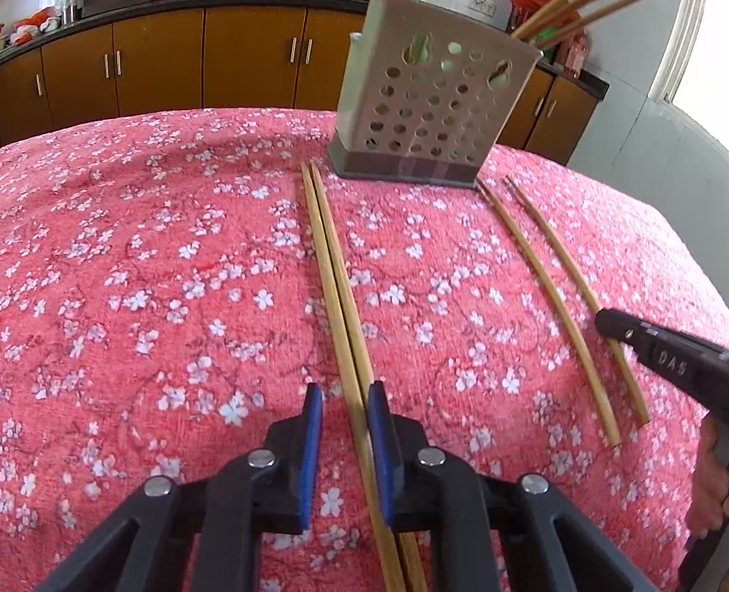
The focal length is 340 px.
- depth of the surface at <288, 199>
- The camera is 21.5 cm from the surface at <288, 199>.
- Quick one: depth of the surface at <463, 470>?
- Its depth is about 7.1 cm.
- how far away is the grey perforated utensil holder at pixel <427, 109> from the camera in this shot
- About 21.8 cm from the camera.
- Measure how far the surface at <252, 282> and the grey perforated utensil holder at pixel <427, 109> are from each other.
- Close to 17.2 cm.
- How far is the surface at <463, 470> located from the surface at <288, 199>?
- Roughly 19.3 cm.
